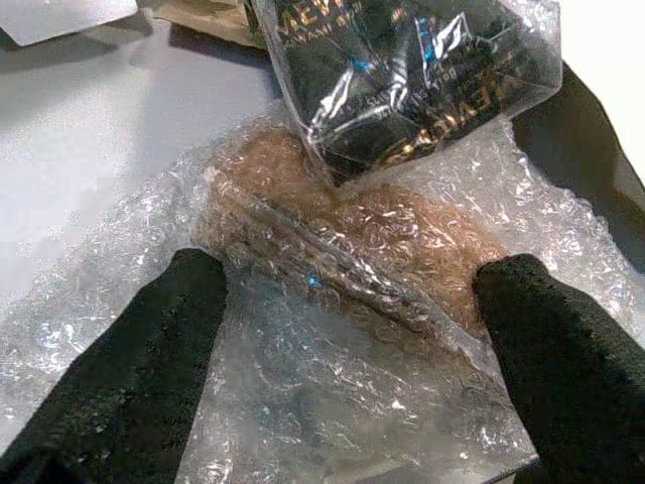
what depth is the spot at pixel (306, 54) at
I'd say 0.085 metres.
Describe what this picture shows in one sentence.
Two black gripper fingers reach in from the bottom corners around a brownish item wrapped in clear bubble wrap, with a dark, gold-lettered package in clear film above it.
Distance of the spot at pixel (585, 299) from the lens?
I'd say 0.074 metres.
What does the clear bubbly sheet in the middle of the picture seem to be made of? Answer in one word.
Plastic
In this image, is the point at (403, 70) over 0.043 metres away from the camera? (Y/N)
Y
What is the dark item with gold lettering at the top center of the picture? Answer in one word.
Box
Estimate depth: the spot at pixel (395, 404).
Its depth is about 0.096 metres.
